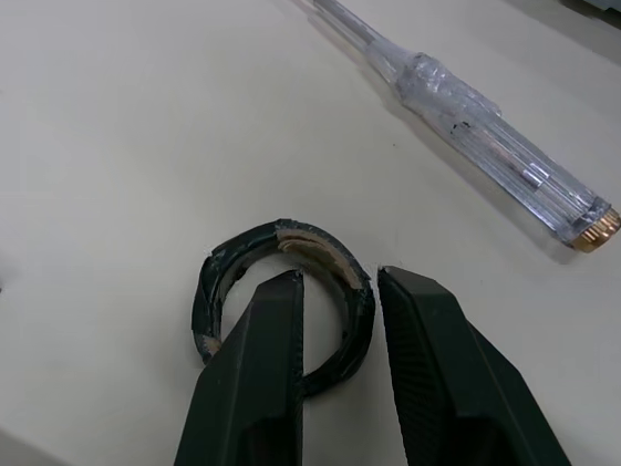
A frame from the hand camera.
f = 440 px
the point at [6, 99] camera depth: 131 mm.
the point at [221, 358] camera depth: 69 mm.
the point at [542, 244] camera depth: 114 mm.
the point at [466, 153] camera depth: 121 mm.
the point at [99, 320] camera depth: 105 mm.
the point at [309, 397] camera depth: 94 mm.
